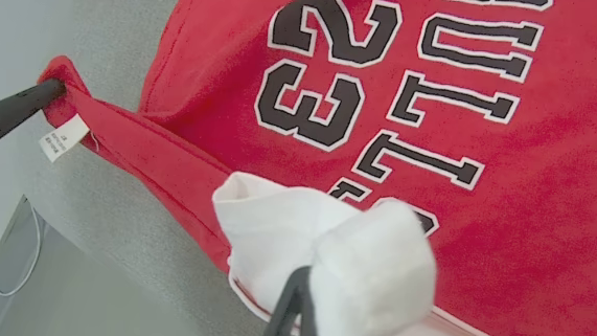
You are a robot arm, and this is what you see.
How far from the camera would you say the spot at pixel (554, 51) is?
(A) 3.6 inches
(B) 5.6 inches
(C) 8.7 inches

(C)

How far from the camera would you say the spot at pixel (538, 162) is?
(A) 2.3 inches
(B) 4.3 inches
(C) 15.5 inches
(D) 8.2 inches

(D)

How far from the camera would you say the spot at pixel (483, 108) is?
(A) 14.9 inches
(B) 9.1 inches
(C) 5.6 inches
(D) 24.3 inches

(B)

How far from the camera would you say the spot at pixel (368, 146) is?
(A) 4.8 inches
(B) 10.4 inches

(B)

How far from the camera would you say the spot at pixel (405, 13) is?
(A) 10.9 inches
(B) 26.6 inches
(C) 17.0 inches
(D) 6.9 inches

(A)

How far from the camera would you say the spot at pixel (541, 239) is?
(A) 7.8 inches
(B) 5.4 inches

(A)

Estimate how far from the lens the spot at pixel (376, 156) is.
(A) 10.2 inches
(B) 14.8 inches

(A)

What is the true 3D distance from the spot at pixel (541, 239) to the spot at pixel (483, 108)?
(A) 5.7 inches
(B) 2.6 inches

(B)

